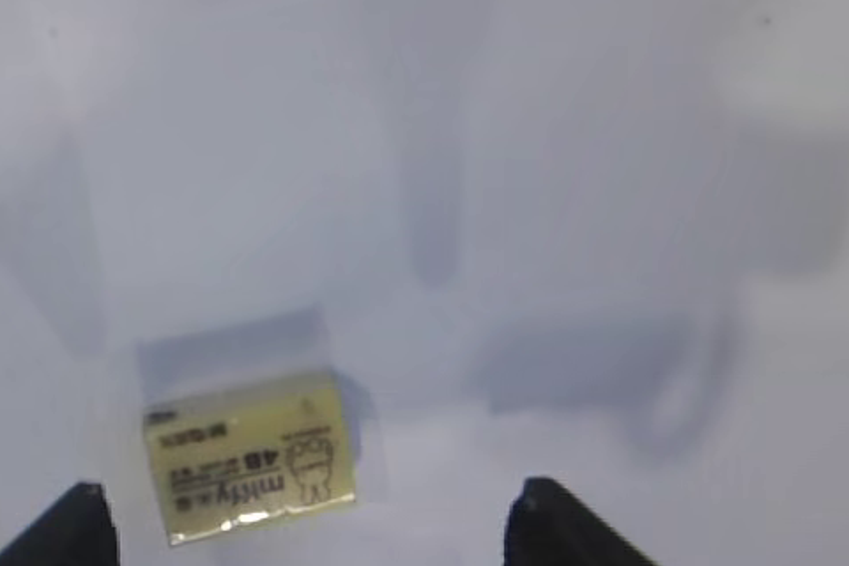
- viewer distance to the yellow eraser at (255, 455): 13.9 cm
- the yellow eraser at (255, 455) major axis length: 3.2 cm
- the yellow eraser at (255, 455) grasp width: 2.2 cm
